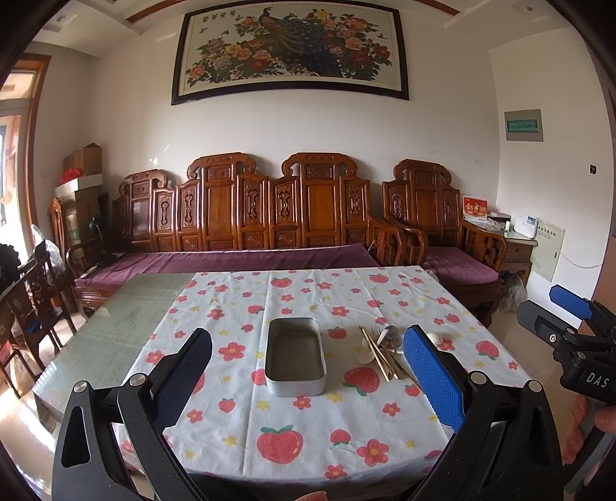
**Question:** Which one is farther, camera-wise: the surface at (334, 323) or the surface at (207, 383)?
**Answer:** surface at (334, 323)

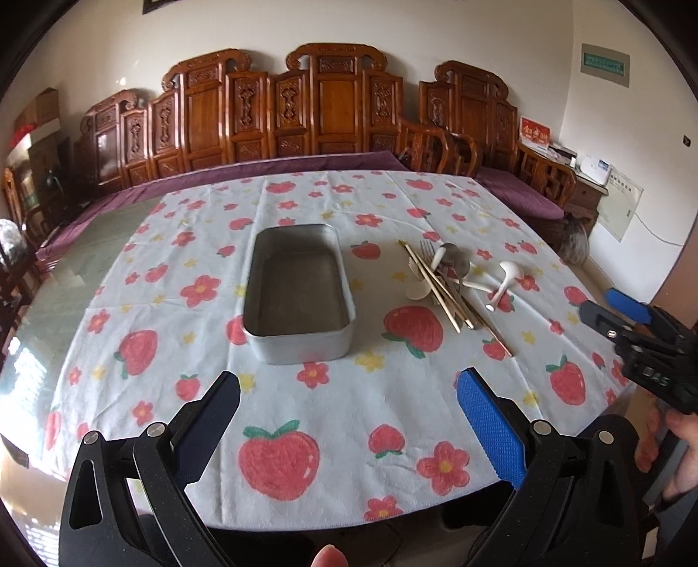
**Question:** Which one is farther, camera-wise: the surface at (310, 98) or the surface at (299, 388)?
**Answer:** surface at (310, 98)

